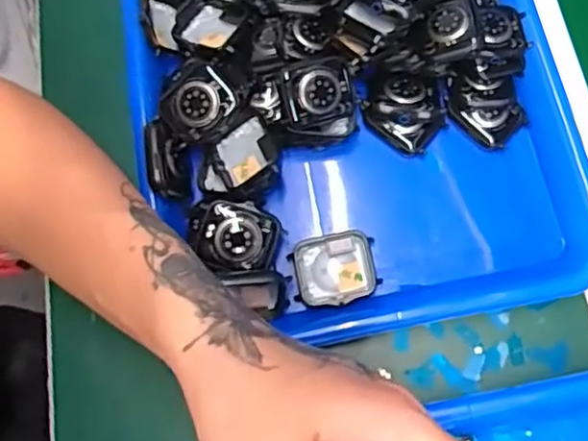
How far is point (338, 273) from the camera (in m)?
0.359
